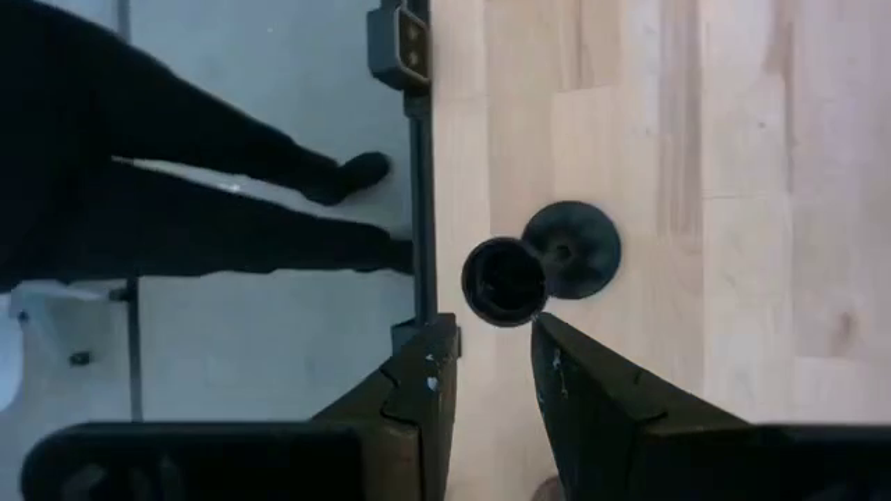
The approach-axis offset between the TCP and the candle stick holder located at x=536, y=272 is 5 centimetres.
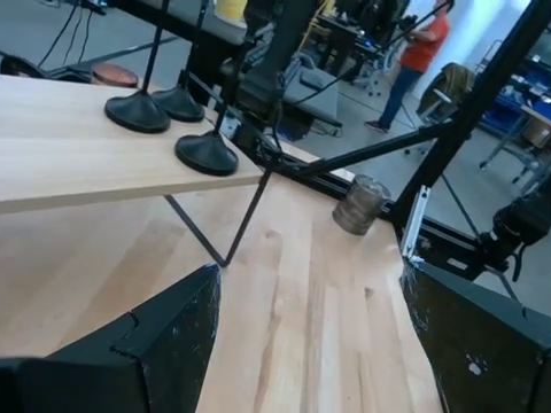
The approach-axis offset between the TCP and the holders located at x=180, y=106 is 36 centimetres.
